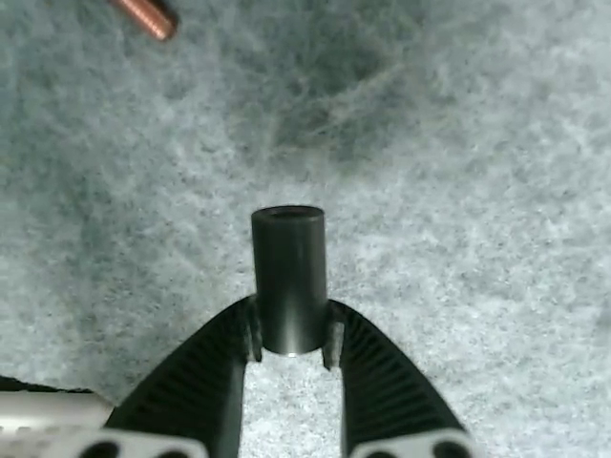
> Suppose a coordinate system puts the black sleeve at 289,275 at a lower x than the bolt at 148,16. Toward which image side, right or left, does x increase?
left
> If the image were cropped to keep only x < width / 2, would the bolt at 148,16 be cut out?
no
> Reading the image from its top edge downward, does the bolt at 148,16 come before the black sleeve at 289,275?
yes
